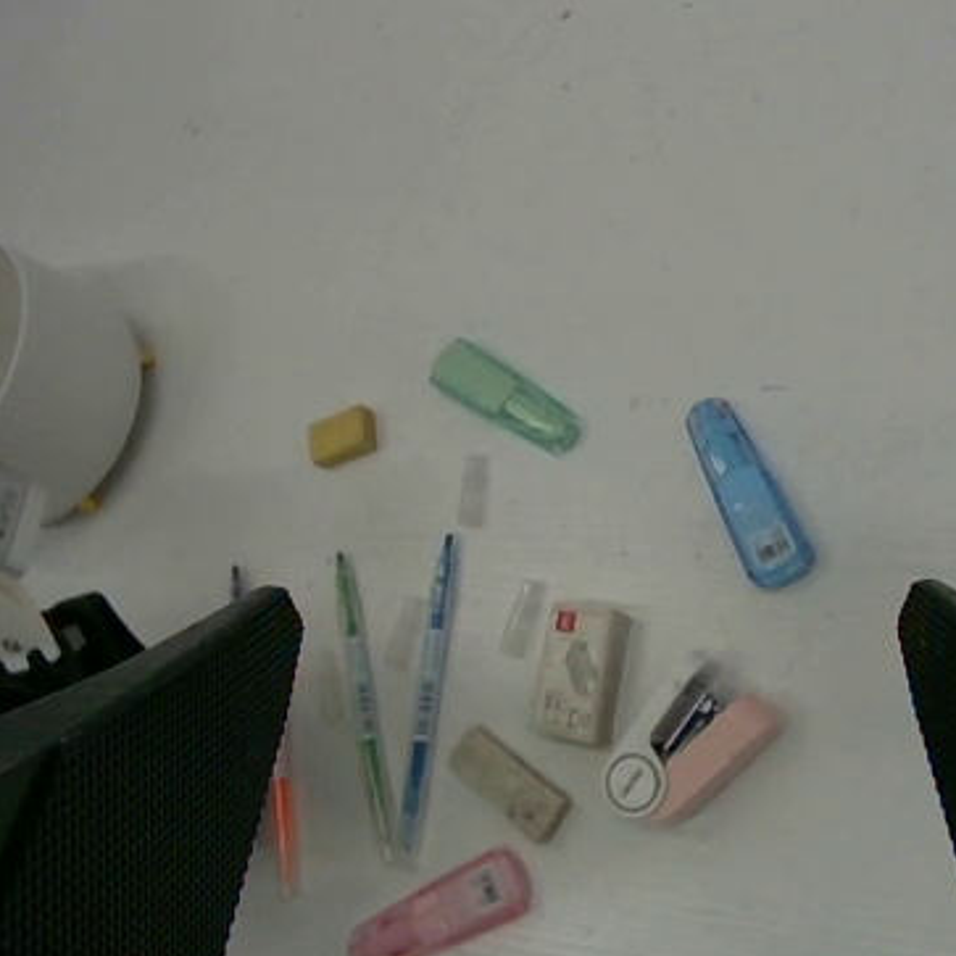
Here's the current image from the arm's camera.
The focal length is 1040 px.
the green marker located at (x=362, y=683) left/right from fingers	4.4 in to the left
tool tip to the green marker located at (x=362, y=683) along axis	5.5 in
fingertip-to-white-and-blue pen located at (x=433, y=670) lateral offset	3.0 in to the left
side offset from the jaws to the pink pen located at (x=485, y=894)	1.9 in to the left
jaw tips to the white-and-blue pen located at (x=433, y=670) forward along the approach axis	5.4 in
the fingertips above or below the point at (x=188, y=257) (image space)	below
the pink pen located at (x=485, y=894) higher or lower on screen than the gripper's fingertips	lower
